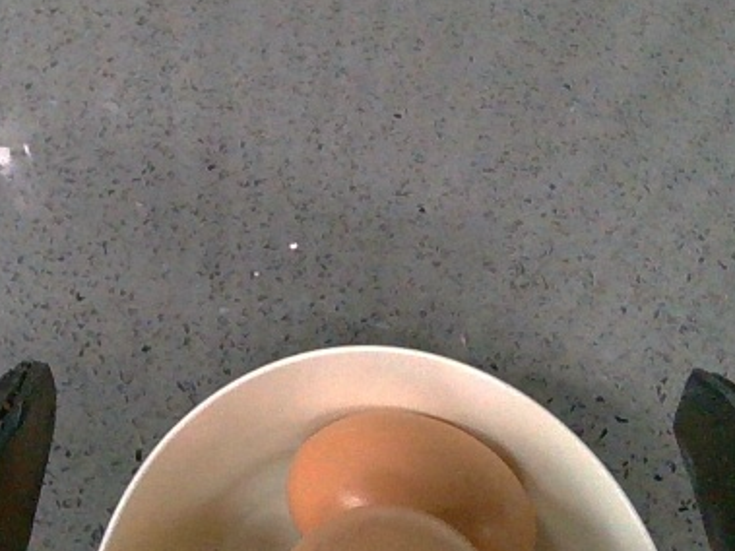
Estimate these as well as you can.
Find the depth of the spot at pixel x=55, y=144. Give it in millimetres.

About 257 mm.

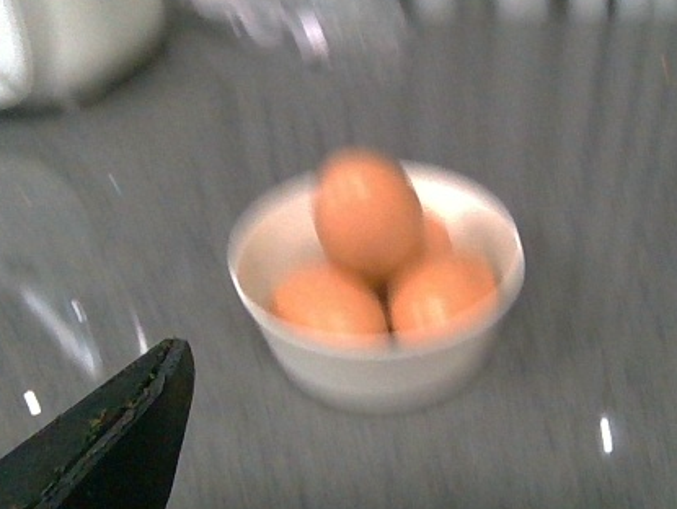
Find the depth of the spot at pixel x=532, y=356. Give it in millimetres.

About 275 mm.

